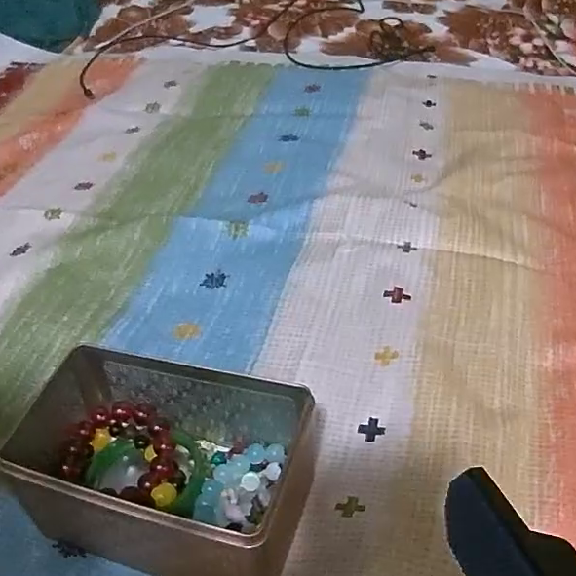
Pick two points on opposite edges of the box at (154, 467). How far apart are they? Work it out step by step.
Real size ≈ 11.1 cm
Edges: (128, 565), (183, 365)
Apparent size = sqrt((183 - 128)^2 + (565 - 365)^2) = 207 px
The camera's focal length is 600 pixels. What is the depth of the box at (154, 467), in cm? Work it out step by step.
Distance = focal length * real size / apparent size = 600 * 11.1 / 207 = 32.2 cm
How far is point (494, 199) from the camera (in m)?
0.494
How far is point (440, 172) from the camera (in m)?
0.542
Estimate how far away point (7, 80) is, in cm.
87.6
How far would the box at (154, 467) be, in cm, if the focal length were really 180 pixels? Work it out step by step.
Distance = focal length * real size / apparent size = 180 * 11.1 / 207 = 9.7 cm
